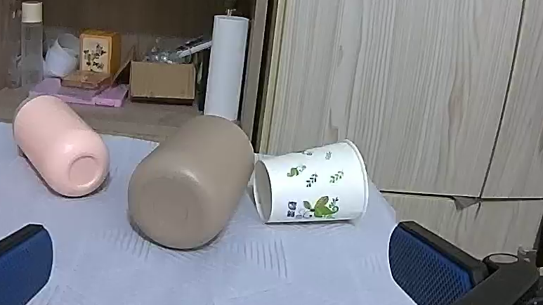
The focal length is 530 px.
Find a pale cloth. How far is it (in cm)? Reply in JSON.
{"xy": [225, 290], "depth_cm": 32.9}
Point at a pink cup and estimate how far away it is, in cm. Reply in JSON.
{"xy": [60, 153], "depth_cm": 40.5}
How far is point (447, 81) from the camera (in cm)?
74.2
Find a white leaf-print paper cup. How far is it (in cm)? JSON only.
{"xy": [310, 193], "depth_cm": 40.1}
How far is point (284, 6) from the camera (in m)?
0.719
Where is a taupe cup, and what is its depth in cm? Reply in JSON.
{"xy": [191, 181], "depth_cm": 34.6}
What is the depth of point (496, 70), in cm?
73.5
